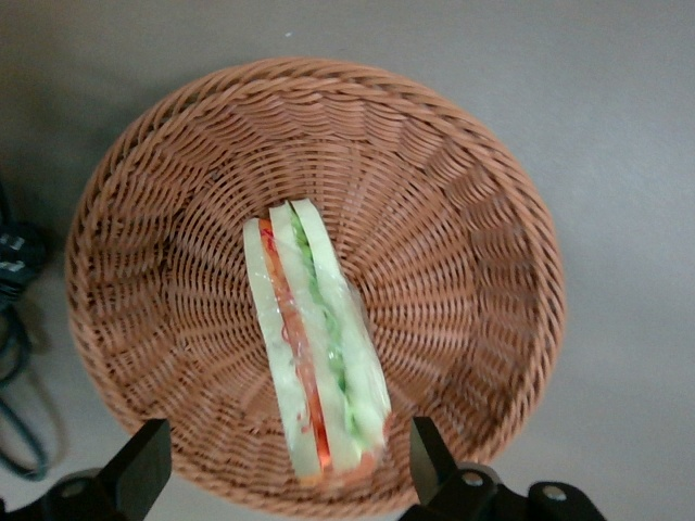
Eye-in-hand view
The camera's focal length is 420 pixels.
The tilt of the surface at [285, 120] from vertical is 31°.
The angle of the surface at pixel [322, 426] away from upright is 74°.
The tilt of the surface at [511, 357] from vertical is 27°.
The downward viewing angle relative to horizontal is 74°.
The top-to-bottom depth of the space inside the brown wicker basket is 0.045 meters.
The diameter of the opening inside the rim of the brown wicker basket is 0.266 meters.
